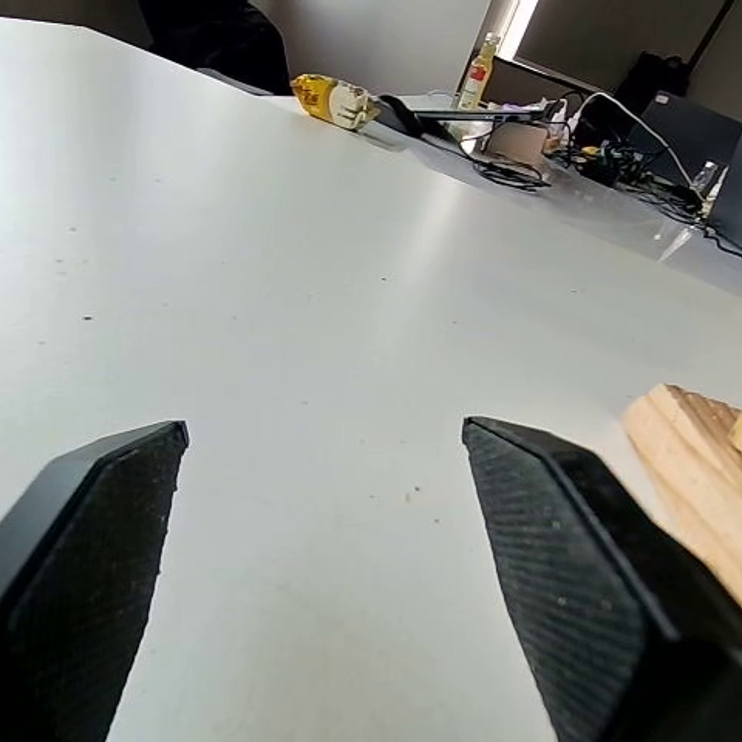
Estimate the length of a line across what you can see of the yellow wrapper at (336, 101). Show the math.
Physical span ≈ 10.8 cm
Opposite edges: (290, 85), (375, 116)
Span in the image = √((375 − 290)² + (116 − 85)²) = 90 px
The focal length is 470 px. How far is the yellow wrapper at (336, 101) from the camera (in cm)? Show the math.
Depth = focal length × physical span / span in the image = 470 × 10.8 / 90 = 56.4 cm
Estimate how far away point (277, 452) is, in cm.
14.1
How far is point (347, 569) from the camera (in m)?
0.12
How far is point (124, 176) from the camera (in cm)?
26.1
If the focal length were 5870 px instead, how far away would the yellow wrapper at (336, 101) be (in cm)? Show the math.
Depth = focal length × physical span / span in the image = 5870 × 10.8 / 90 = 704.4 cm
